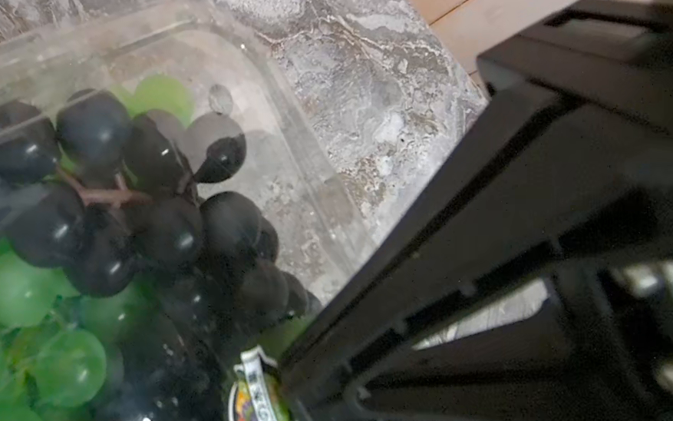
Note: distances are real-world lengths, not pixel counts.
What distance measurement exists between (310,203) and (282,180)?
20mm

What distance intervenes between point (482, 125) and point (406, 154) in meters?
0.250

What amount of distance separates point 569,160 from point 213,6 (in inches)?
8.48

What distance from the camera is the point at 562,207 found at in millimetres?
92

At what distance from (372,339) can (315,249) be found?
0.523 ft

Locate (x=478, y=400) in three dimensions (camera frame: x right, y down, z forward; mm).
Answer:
(25, 34, 118)

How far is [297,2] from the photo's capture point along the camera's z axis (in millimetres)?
322

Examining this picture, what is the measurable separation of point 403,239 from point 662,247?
0.122ft

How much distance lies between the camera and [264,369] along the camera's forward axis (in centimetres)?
12.3

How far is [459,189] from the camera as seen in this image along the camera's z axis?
0.106 meters

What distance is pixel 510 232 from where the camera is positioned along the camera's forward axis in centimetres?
9.6

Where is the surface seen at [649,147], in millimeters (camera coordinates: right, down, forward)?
(41, -9, 88)

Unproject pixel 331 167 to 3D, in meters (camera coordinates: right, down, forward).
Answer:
(-0.005, -0.022, 0.298)

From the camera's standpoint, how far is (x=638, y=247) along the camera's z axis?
93mm

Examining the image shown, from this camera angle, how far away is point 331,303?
0.117 metres

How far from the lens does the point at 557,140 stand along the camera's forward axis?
0.097 m

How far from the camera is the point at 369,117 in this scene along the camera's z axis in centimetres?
34.2

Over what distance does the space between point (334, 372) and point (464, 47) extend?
1.511ft
